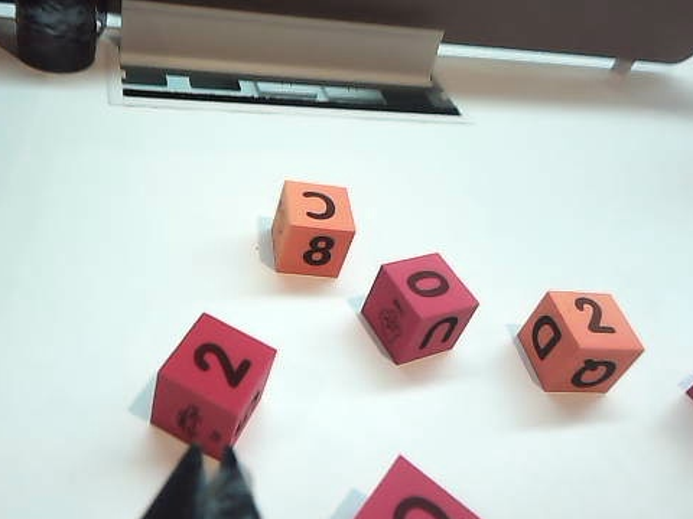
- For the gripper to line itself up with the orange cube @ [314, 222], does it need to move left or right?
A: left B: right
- B
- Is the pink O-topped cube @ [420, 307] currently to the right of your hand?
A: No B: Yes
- B
